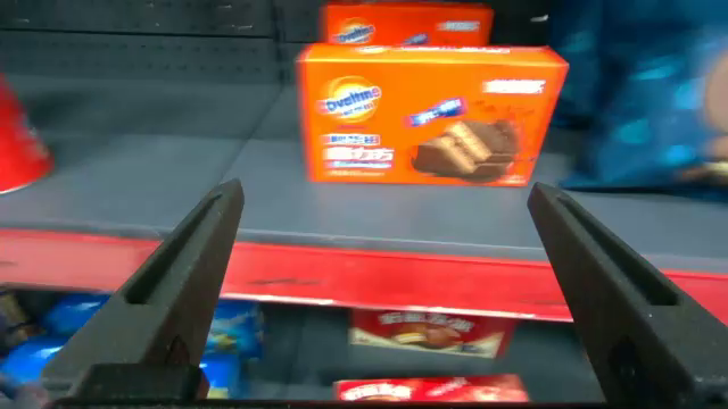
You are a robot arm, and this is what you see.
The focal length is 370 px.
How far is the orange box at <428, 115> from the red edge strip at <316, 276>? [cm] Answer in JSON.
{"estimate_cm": 14.3}
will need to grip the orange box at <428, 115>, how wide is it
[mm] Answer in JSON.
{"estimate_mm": 106}
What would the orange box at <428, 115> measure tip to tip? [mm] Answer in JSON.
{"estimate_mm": 184}
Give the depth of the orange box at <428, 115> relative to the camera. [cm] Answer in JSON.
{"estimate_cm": 27.7}
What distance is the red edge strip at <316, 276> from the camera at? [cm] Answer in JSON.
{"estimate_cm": 26.1}
